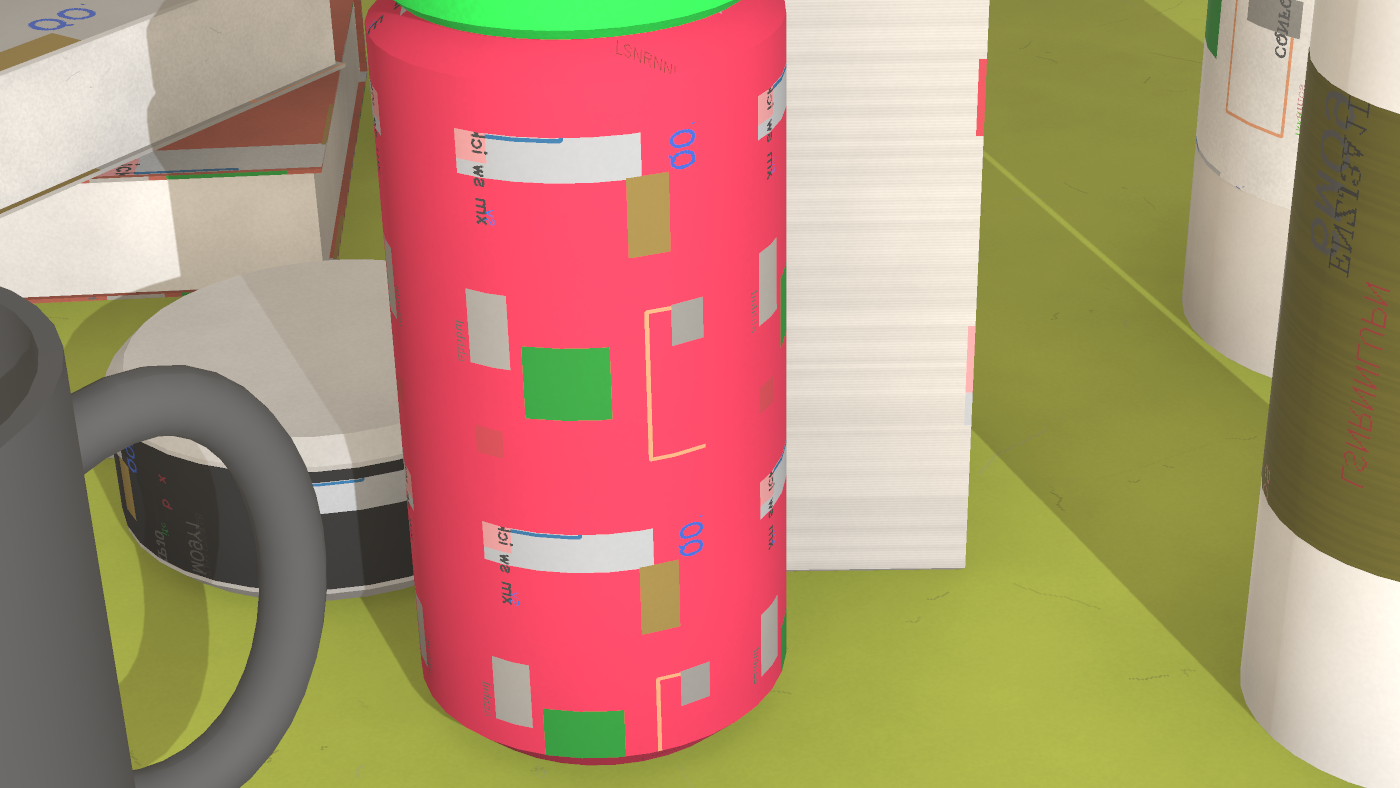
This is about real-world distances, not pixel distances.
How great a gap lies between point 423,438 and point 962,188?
10.5 cm

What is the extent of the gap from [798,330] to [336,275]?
113 mm

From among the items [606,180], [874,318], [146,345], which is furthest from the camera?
[146,345]

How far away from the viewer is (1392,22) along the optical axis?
32.6 centimetres

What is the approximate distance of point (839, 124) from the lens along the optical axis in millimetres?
396

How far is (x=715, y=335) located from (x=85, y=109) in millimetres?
238

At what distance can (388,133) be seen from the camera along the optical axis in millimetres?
345

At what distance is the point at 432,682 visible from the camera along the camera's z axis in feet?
1.291

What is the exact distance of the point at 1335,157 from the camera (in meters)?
0.343

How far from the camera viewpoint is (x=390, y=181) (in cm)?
35.0

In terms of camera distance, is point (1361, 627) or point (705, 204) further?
point (1361, 627)

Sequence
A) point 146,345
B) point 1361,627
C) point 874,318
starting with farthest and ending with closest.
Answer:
point 146,345, point 874,318, point 1361,627

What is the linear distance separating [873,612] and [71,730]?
0.176 m

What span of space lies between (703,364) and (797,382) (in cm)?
7.0

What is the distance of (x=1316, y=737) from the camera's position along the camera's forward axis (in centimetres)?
38.1

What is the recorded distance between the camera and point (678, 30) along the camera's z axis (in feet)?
1.085

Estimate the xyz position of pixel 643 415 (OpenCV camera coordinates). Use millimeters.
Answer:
(-9, 3, 351)

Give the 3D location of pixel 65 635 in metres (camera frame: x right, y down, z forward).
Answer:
(-0.078, 0.030, 0.285)

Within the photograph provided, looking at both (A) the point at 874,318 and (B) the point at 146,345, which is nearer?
(A) the point at 874,318

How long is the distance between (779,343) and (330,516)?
0.327 feet

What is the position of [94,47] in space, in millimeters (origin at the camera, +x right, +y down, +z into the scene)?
(-139, -79, 530)

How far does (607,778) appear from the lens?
384mm

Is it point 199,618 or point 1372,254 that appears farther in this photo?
point 199,618
